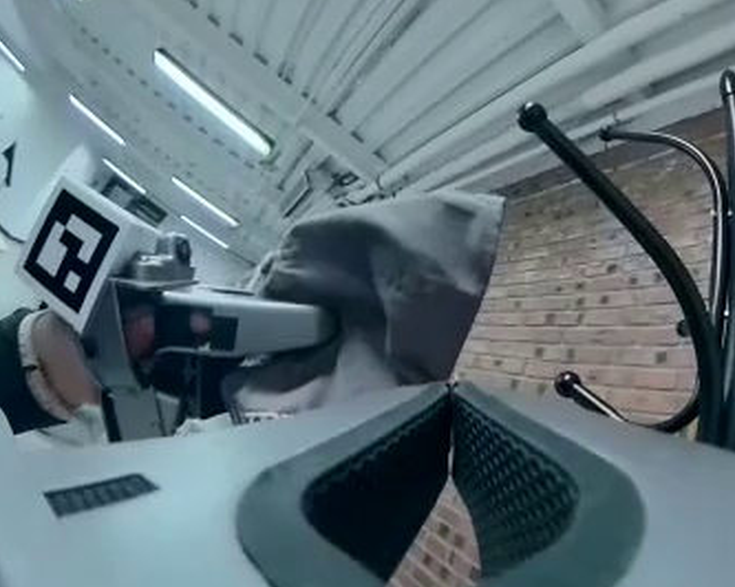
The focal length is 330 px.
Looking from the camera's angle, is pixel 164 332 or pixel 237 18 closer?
pixel 164 332

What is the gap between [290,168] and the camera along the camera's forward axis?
3248 millimetres

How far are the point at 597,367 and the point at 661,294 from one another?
27.5 centimetres

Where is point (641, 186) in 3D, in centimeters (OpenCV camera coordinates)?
(94.1, -33.5, 85.8)

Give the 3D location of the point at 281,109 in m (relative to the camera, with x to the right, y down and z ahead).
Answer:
(-0.679, -1.281, 2.196)

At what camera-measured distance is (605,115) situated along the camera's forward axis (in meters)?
0.937

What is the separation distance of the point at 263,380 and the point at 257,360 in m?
0.013

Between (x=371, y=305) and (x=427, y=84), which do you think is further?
(x=427, y=84)

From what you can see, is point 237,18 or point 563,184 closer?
point 563,184

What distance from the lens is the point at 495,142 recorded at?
135.6 centimetres

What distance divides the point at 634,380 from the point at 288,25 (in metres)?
2.442

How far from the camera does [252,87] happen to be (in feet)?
6.937

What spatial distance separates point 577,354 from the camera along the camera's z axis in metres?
0.872

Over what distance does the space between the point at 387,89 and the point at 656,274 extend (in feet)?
5.980

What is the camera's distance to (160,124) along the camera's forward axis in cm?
336.3

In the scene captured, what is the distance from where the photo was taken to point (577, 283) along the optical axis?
0.971 metres

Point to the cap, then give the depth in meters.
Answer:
(389,274), 0.177 meters

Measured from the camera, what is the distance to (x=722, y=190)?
16.3 centimetres
